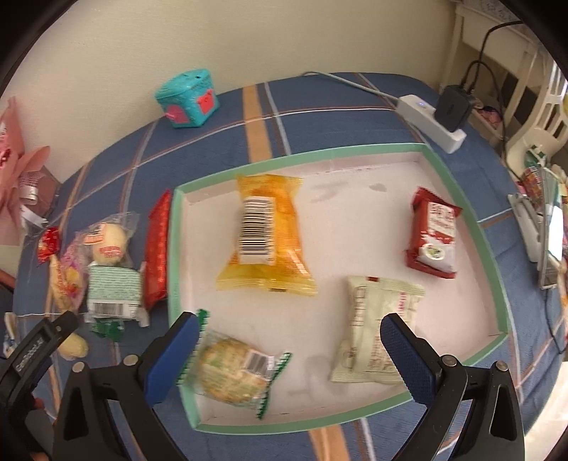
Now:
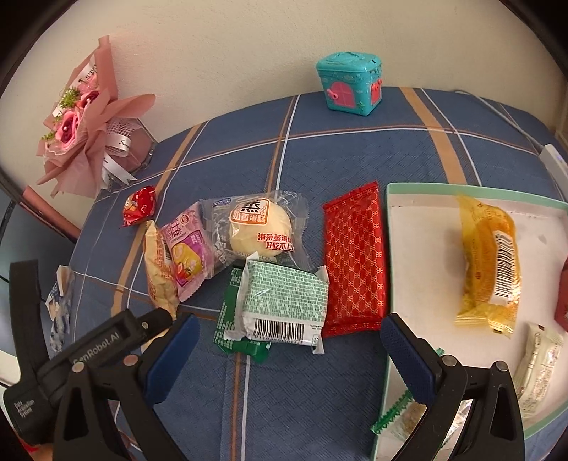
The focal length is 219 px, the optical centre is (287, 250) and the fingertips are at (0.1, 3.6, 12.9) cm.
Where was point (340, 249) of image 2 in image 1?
[152, 247]
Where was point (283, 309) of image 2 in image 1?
[109, 295]
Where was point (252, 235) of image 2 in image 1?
[96, 250]
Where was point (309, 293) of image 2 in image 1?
[126, 282]
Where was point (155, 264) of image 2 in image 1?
[56, 285]
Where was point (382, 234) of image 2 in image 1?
[166, 228]
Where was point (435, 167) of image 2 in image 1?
[240, 156]
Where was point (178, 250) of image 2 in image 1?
[68, 272]
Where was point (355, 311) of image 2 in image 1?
[152, 289]
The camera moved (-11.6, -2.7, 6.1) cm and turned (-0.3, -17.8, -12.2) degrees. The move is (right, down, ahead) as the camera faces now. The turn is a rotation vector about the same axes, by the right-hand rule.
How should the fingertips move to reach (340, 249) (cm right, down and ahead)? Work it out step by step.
Same point in image 1: (152, 247)
Lens distortion: too large to triangulate
Depth: about 17.0 cm
Right of the camera = (x - centre x) * depth / focal length = (340 - 287) * 17.0 / 219 = 4.1 cm
Down from the camera = (y - centre y) * depth / focal length = (249 - 250) * 17.0 / 219 = -0.1 cm
From the fingertips = (right, down, depth) - fingertips = (4.1, -0.1, 17.0) - (0.1, 3.6, 12.9) = (4.0, -3.7, 4.1) cm
Is that point where the fingertips would close? no
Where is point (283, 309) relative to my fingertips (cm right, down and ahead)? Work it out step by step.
Same point in image 1: (109, 295)
Lens distortion: too large to triangulate
Depth: about 13.5 cm
Right of the camera: about -0.3 cm
Down from the camera: about 3.8 cm
From the fingertips = (right, down, depth) - fingertips = (-0.3, 3.8, 13.5) - (0.1, 3.6, 12.9) = (-0.4, 0.2, 0.6) cm
Is that point where the fingertips would close? maybe
